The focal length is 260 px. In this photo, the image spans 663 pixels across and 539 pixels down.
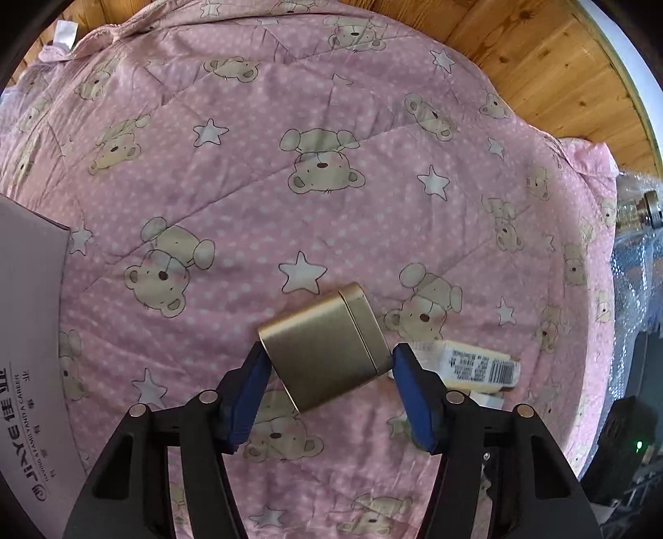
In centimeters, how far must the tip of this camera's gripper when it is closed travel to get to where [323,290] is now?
3.7

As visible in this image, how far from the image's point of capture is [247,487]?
126 millimetres

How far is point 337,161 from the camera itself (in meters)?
0.165

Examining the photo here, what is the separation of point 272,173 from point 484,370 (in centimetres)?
17.8

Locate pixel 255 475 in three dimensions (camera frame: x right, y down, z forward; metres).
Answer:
(-0.051, 0.132, 0.129)

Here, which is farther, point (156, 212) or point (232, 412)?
point (156, 212)

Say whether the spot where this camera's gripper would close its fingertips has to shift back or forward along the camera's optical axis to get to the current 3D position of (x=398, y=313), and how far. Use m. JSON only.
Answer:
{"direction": "forward", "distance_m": 0.033}

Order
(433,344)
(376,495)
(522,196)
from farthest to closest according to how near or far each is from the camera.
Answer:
(522,196)
(376,495)
(433,344)

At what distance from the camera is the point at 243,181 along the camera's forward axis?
15.0 cm

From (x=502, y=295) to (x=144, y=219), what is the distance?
0.940 ft

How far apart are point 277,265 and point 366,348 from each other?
73mm

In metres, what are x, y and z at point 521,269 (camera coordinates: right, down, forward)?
(0.183, -0.011, 0.195)

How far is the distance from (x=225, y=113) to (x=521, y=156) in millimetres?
317

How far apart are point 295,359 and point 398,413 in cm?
9.5

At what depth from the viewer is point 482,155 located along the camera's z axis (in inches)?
7.75

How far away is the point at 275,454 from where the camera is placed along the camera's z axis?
0.135 metres

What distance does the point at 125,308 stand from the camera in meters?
0.125

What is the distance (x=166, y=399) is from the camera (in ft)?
0.408

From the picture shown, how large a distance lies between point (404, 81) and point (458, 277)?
0.186m

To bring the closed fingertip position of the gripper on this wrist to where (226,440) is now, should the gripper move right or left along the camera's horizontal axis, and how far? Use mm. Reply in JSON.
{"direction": "left", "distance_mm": 30}

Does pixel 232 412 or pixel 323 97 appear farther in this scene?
pixel 323 97

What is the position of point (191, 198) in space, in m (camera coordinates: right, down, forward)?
(-0.092, -0.054, 0.142)

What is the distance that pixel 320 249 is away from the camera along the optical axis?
0.156 m

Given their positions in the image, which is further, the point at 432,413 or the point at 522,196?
the point at 522,196

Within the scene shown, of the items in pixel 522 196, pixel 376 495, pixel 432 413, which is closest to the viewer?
pixel 432 413

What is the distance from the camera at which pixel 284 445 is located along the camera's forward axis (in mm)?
137

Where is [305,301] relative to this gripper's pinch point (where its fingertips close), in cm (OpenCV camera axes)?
(-1.5, -2.2, 1.9)
